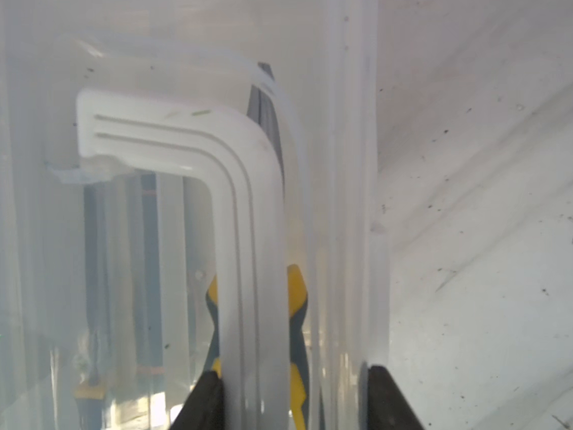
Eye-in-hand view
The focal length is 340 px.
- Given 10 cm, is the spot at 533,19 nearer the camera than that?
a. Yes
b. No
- b.
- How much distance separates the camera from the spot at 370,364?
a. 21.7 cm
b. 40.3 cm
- a.
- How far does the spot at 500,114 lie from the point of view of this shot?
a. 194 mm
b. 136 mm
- a.
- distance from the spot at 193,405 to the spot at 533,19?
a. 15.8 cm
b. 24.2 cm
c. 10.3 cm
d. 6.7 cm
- b.
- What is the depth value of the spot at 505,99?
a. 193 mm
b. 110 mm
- a.
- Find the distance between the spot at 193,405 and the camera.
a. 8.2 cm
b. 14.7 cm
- a.
